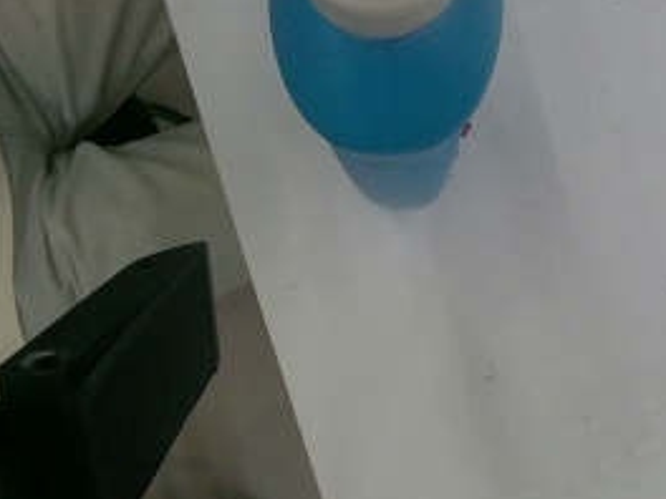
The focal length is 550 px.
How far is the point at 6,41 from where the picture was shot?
17.81 inches

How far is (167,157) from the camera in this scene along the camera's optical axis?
45.2 cm

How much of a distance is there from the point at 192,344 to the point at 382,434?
0.696 feet

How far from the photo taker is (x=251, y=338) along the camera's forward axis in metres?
0.96

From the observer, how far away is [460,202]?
0.27 metres

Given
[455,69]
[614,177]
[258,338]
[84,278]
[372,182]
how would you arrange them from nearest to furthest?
[455,69] < [372,182] < [614,177] < [84,278] < [258,338]

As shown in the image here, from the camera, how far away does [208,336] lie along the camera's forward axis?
3.76 inches

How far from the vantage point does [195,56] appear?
29.7cm

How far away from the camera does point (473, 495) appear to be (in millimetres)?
274

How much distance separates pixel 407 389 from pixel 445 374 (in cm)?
2.1

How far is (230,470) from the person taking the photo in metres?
0.98

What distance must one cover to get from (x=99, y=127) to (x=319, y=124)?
0.47 metres

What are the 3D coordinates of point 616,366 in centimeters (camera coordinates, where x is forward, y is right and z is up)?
(26.2, 14.3, -6.0)

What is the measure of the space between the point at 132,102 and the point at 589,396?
1.596 ft

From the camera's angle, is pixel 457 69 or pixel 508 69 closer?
pixel 457 69

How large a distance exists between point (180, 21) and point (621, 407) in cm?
30.4

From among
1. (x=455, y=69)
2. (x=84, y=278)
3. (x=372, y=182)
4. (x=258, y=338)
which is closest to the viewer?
(x=455, y=69)

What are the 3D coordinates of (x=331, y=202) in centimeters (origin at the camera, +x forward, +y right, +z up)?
(28.5, 0.0, 2.4)

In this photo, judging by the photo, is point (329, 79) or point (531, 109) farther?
point (531, 109)

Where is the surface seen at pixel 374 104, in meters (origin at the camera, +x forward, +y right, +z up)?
(0.118, 0.009, 0.031)

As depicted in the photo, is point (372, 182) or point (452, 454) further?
point (452, 454)

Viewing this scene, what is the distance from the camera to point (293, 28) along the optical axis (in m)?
0.12

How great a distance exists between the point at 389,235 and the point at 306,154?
2.37 inches
